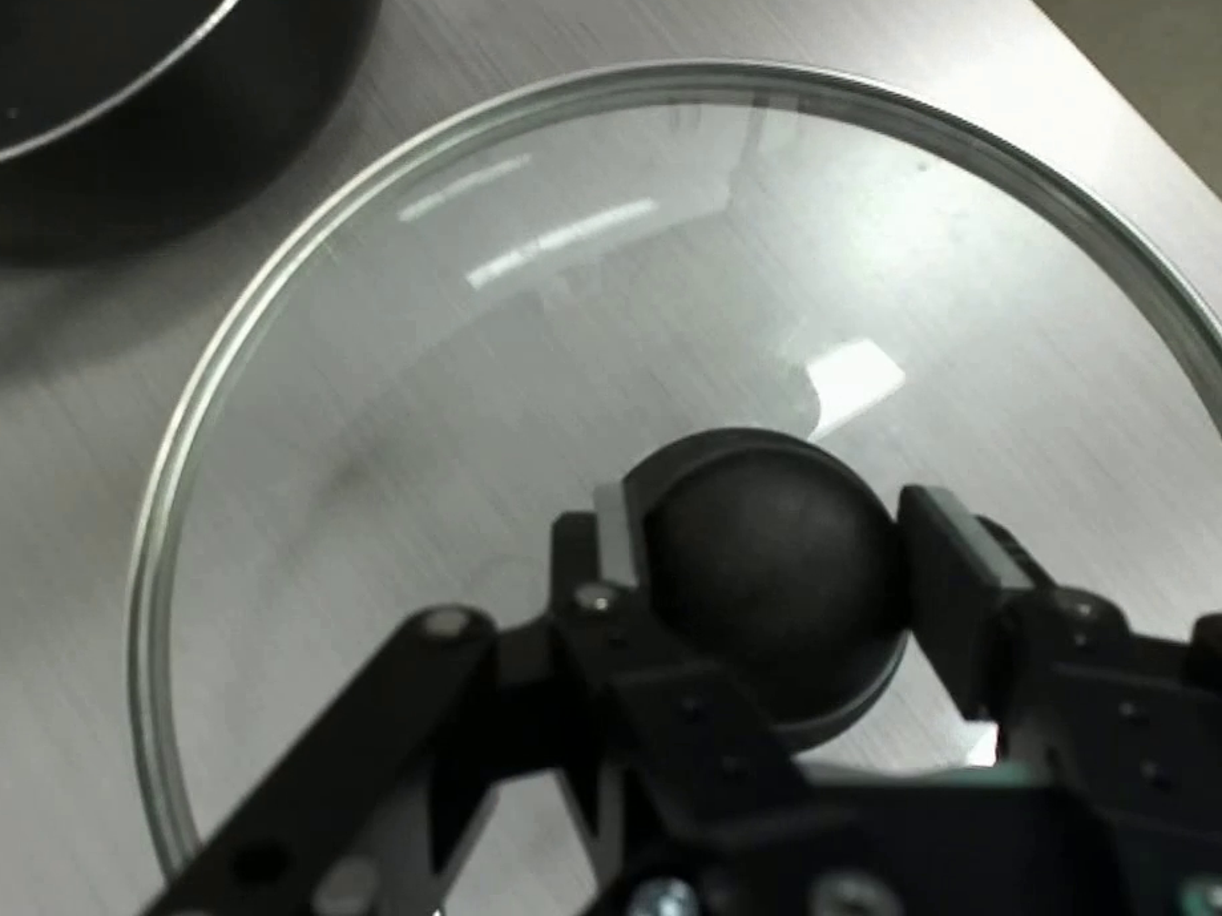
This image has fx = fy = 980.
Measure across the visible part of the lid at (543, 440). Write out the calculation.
Physical size: about 23.0 cm
Edges: (142, 517), (1206, 313)
Size in the image = sqrt((1206 - 142)^2 + (517 - 313)^2) = 1083 px
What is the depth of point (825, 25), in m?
0.36
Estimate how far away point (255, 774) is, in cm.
32.9
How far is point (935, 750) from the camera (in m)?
0.32
